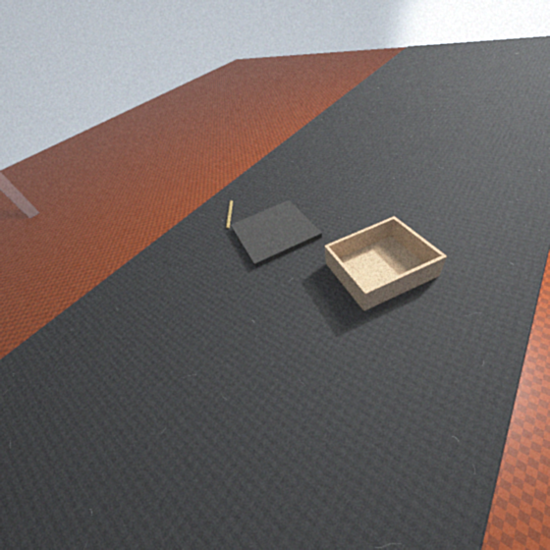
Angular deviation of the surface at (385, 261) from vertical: 90°
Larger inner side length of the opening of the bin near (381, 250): 0.097 m
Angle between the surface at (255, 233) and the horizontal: 0°
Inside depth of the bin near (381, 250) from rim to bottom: 0.029 m
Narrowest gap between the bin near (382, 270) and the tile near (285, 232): 0.049 m
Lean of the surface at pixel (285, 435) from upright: 90°
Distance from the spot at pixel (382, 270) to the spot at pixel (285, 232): 0.154 m
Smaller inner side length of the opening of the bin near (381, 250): 0.083 m
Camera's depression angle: 46°
